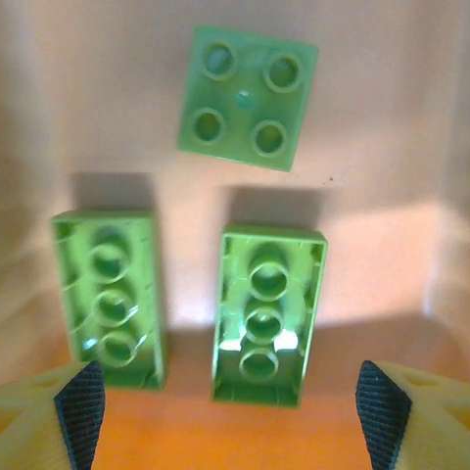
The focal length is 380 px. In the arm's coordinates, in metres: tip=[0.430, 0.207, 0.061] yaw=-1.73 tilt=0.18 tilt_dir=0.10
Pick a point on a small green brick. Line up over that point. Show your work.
Small green brick: pixel (248, 82)
Where the gripper would land: (234, 310)
Gap right in the image ≈ 0.004 m
Gap up in the image ≈ 0.071 m
Image right, in the arm's axes = (cos(yaw), sin(yaw)) = (cos(-1.73), sin(-1.73)) = (-0.159, -0.987)
Image up, in the arm's axes = (-sin(yaw), cos(yaw)) = (0.987, -0.159)
Move = gap right * image right + gap up * image up = 0.004 * (-0.159, -0.987) + 0.071 * (0.987, -0.159) = (0.069, -0.015) m
Target = tip + move = (0.430, 0.207) + (0.069, -0.015) = (0.499, 0.192) m
Distance to move = sqrt(0.069^2 + (-0.015)^2) = 0.071 m
Lined up already (within 0.02 m)? 0.071 >= 0.02, so no
